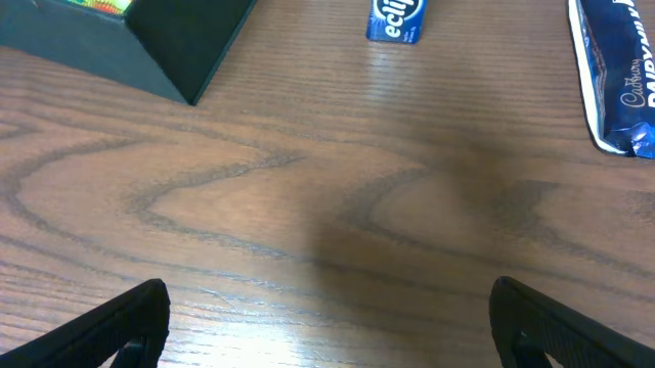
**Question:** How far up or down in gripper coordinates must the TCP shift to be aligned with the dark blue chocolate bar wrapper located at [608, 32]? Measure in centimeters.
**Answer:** Up 7.1 cm

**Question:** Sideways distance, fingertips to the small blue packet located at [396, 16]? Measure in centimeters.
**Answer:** Right 4.8 cm

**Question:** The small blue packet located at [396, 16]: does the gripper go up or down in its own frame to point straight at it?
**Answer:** Up

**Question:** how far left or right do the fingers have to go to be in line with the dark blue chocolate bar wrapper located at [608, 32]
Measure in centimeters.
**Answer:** Right 18.3 cm

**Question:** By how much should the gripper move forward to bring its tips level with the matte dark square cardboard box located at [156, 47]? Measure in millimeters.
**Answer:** 128 mm

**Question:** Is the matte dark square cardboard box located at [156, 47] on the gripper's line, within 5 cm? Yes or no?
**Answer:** No

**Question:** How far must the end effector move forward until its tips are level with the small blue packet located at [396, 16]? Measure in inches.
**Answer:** 7.1 in

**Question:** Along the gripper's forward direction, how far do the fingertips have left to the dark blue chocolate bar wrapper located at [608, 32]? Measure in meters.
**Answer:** 0.164 m

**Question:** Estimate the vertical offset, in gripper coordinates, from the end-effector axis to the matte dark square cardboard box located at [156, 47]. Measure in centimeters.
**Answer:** Up 6.3 cm

